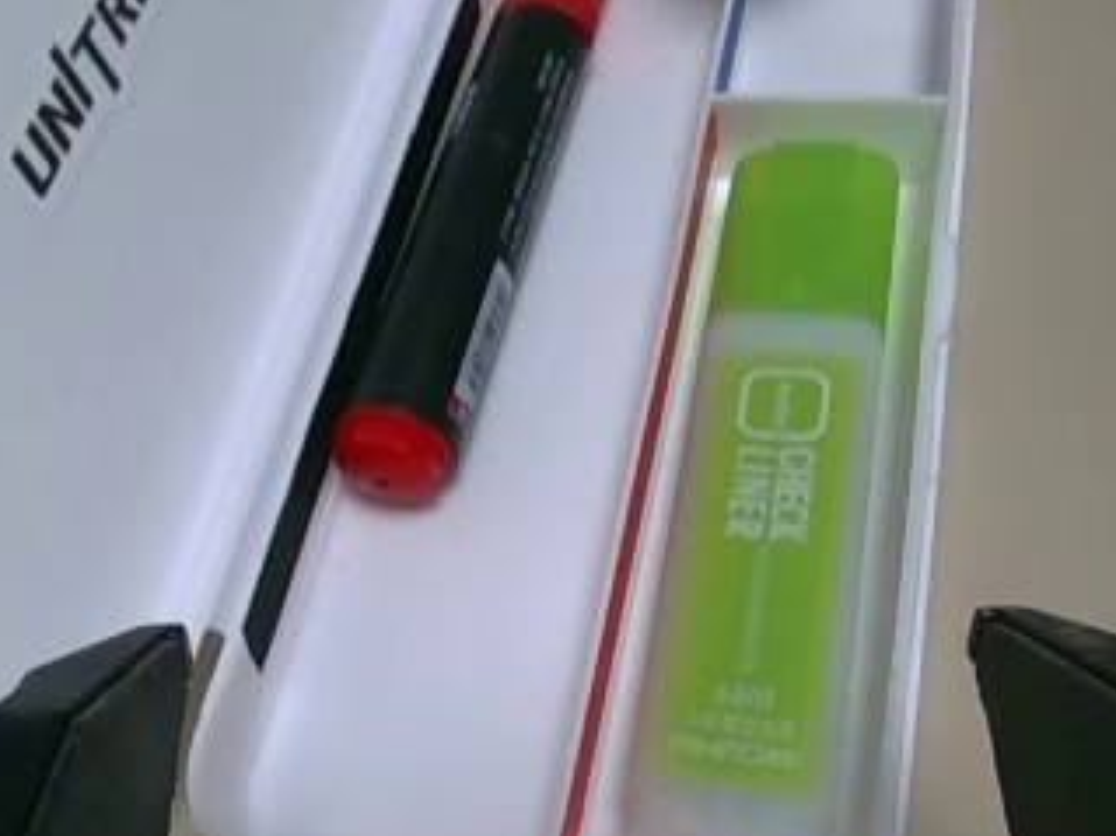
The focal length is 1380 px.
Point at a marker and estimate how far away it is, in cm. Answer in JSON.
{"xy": [397, 449], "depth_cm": 19.5}
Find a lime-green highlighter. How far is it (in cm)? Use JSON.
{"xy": [746, 676], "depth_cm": 16.8}
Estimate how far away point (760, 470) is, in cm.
18.2
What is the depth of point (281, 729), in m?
0.185
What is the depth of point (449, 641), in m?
0.187
